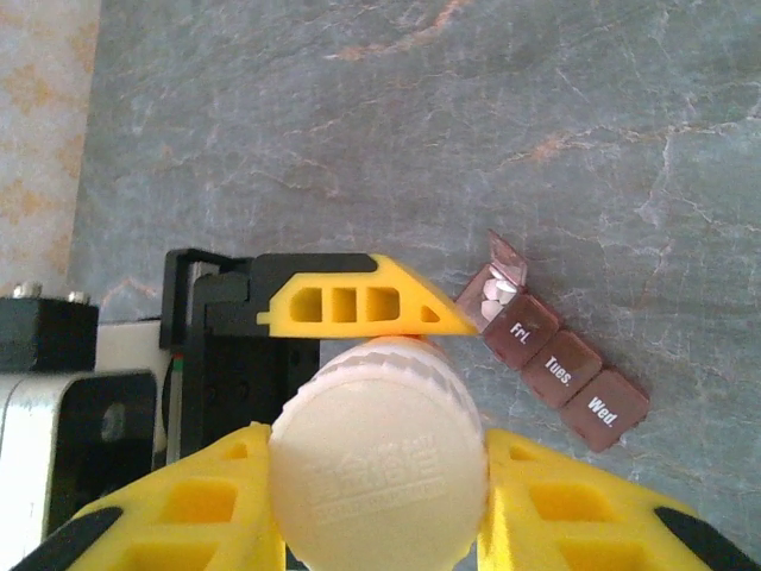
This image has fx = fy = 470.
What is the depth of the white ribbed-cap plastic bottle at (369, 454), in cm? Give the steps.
True size ≈ 3.6 cm
Edges: (271, 454), (484, 454)
Apparent size = 484 - 271 = 213 px
Depth = focal length × true size / apparent size = 470 × 3.6 / 213 = 7.9 cm
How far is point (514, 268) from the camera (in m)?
0.24
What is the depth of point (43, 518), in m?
0.08
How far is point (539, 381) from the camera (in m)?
0.25
